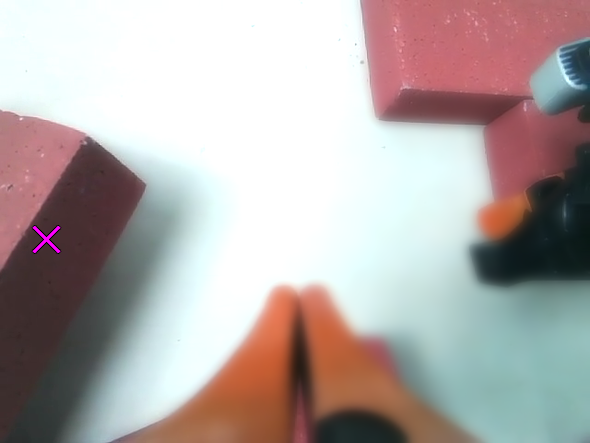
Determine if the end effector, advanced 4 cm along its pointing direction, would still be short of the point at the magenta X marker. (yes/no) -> yes
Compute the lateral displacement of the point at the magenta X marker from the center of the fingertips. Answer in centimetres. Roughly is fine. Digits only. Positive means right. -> -10
